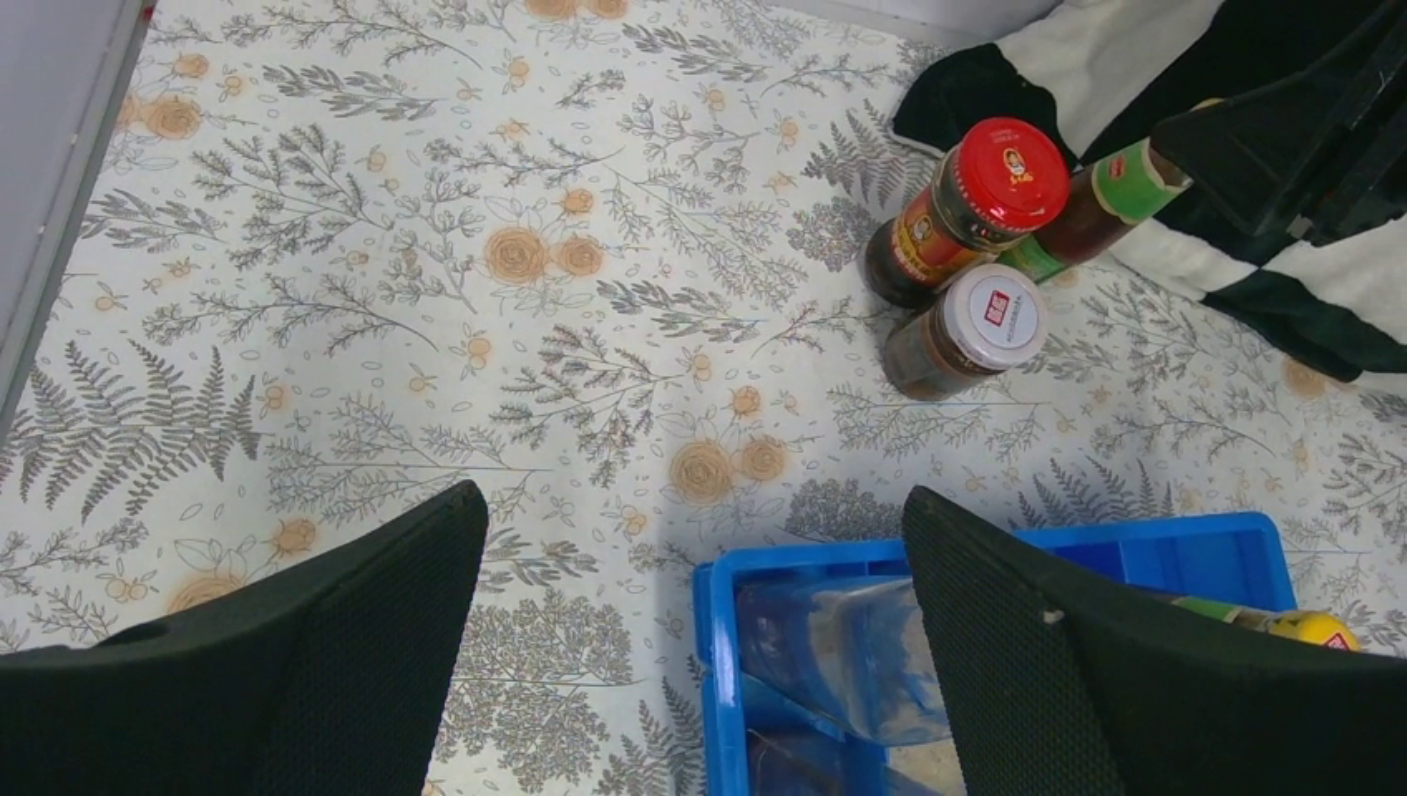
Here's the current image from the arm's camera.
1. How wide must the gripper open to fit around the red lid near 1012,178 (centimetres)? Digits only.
6.5
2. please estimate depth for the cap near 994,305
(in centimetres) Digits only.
40.6
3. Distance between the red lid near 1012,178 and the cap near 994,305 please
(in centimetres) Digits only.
7.0
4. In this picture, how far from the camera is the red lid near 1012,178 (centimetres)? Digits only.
37.9
